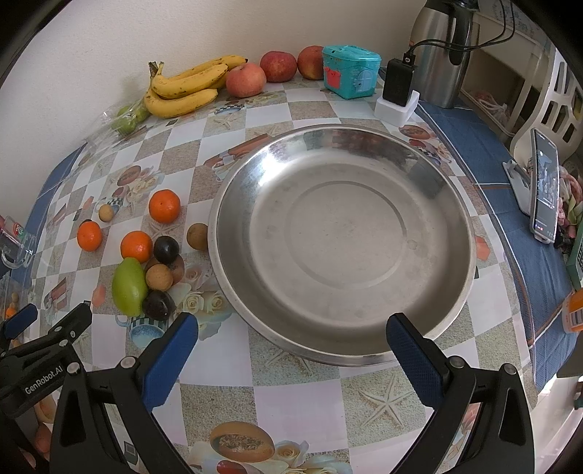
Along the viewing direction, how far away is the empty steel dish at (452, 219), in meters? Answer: Measured from the camera, the empty steel dish at (452, 219) is 0.170 metres away.
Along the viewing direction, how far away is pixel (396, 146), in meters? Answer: Measured from the camera, pixel (396, 146) is 0.204 metres away.
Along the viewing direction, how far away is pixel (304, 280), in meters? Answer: Measured from the camera, pixel (304, 280) is 0.182 metres away.
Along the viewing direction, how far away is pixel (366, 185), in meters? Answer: Measured from the camera, pixel (366, 185) is 0.218 metres away.
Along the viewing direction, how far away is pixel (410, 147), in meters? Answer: Measured from the camera, pixel (410, 147) is 0.197 metres away.
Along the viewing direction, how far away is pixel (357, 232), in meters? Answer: Measured from the camera, pixel (357, 232) is 0.197 metres away.
